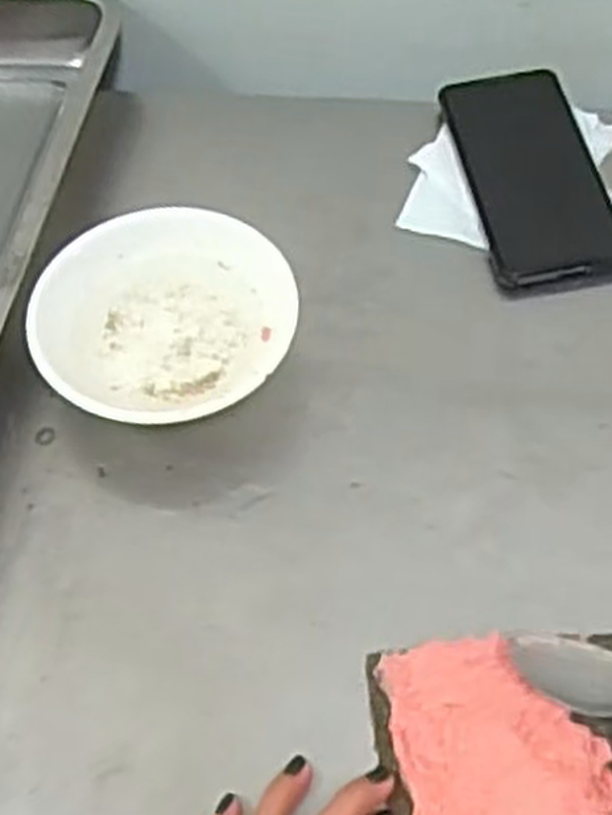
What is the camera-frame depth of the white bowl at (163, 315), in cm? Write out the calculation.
Edge pixels: (24, 317), (298, 315)
Actual span parallel to the image plane ≈ 15.4 cm
Apparent span = √((298 − 24)² + (317 − 315)²) = 274 px
Focal length ≈ 1030 px
Depth = focal length × actual span / apparent span = 1030 × 15.4 / 274 = 57.9 cm
